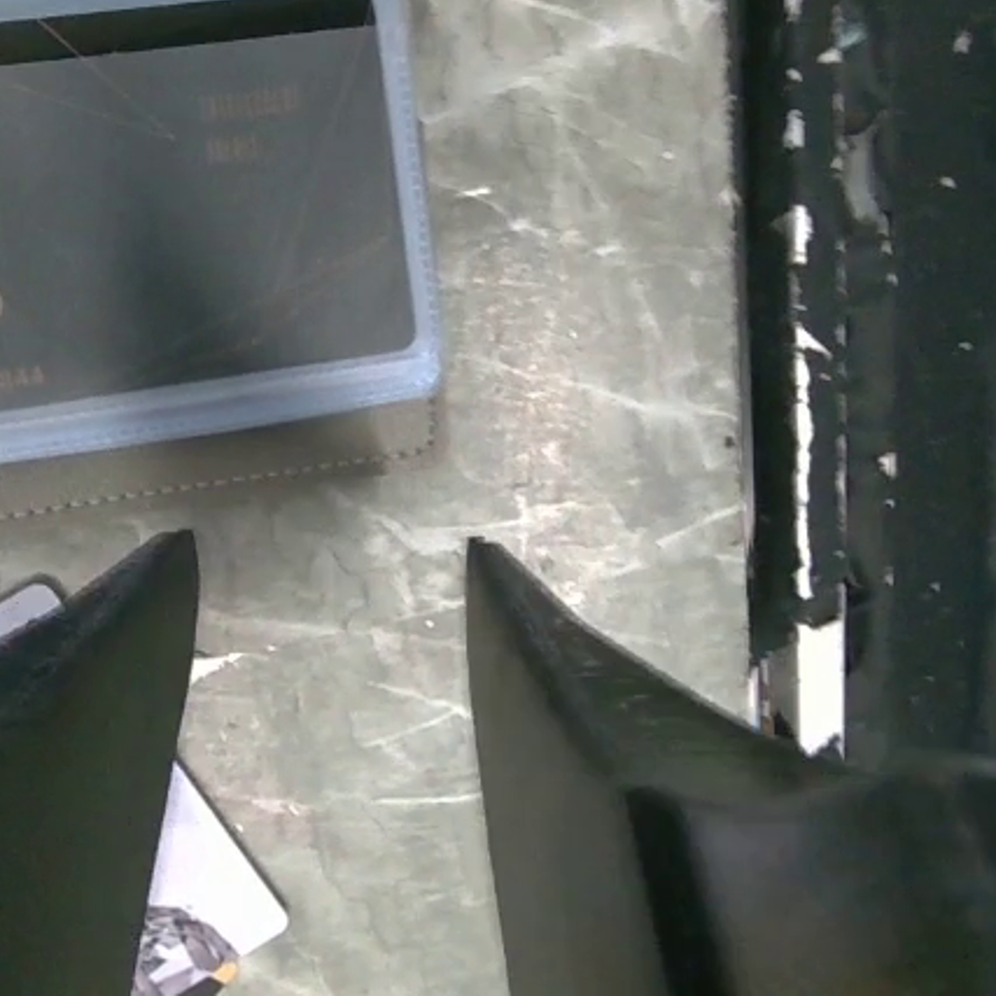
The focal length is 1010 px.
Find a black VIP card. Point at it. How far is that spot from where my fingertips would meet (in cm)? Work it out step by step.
Where the fingertips would meet: at (329, 561), depth: about 14.9 cm
Black VIP card: at (94, 192), depth: about 14.5 cm
Ahead = object depth - fingertip depth = 14.5 - 14.9 = -0.4 cm
Right of the fingertips: about -3.4 cm
Down from the fingertips: about -5.3 cm
Straight-line distance = sqrt(ahead^2 + right^2 + down^2) = sqrt((-0.4)^2 + (-3.4)^2 + (-5.3)^2) = 6.3 cm
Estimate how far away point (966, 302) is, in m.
0.191
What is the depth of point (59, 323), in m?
0.147
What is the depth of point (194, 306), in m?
0.150
